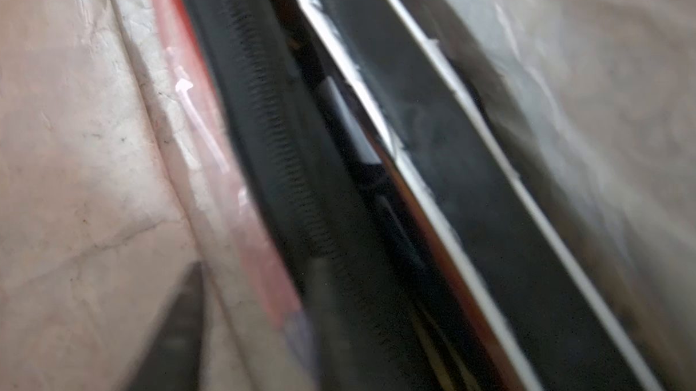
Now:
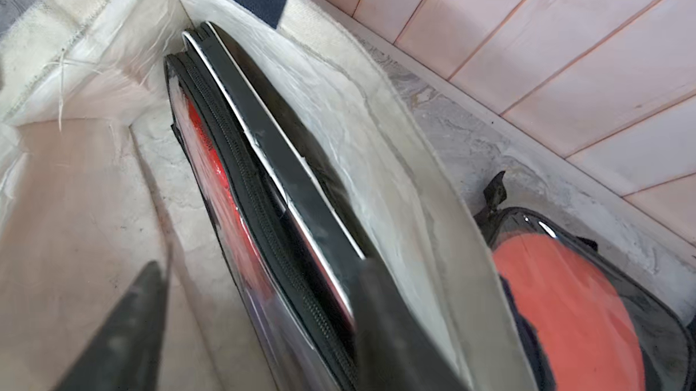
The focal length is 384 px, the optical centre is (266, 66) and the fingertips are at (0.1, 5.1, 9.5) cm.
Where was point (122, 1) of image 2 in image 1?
out of view
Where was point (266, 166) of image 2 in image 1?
[325, 46]
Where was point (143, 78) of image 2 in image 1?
out of view
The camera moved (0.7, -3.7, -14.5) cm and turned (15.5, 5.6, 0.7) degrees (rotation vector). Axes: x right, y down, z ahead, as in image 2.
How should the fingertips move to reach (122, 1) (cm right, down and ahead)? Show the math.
In image 1: out of view, so can't triangulate
Depth ≈ 22.2 cm
Right of the camera ≈ -8.3 cm
Down from the camera ≈ -3.5 cm
From the fingertips = (right, down, depth) - fingertips = (-8.3, -3.5, 22.2) - (0.1, 5.1, 9.5) = (-8.4, -8.6, 12.7) cm
If I closed now, would that point be between the fingertips? no
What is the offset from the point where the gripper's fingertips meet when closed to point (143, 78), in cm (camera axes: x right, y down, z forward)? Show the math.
In image 1: out of view, so can't triangulate
Depth ≈ 29.1 cm
Right of the camera = (x - centre x) * depth / focal length = (143 - 266) * 29.1 / 384 = -9.3 cm
Down from the camera = (y - centre y) * depth / focal length = (78 - 66) * 29.1 / 384 = 0.9 cm
From the fingertips = (right, down, depth) - fingertips = (-9.3, 0.9, 29.1) - (0.1, 5.1, 9.5) = (-9.4, -4.2, 19.6) cm
If I closed now, would that point be between the fingertips? no
